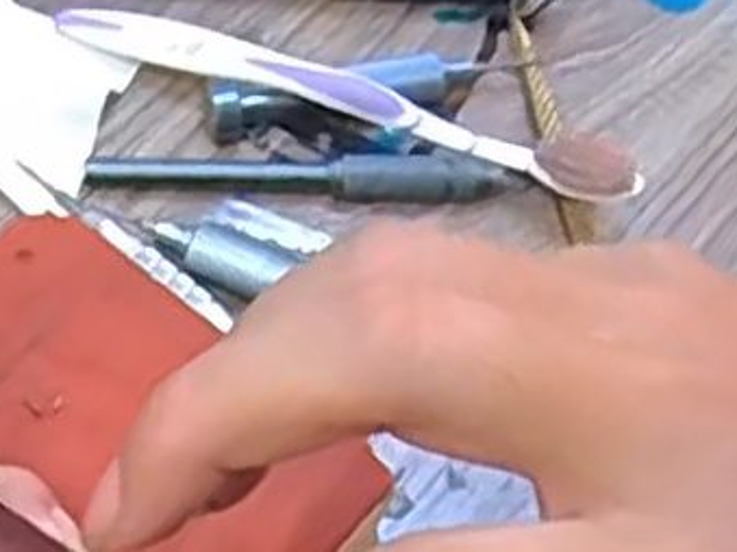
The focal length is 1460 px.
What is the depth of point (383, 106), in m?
0.428
